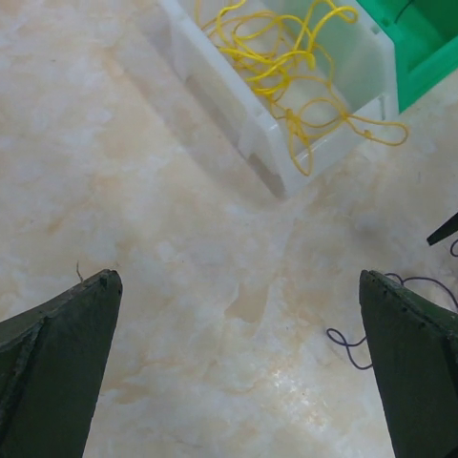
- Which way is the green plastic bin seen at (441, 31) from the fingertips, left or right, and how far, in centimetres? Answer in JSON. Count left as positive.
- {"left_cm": -19.2}
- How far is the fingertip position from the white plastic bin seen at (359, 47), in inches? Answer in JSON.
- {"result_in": 9.8}
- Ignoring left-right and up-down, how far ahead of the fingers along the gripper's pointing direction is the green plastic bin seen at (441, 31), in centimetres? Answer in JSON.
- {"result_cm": 31.4}
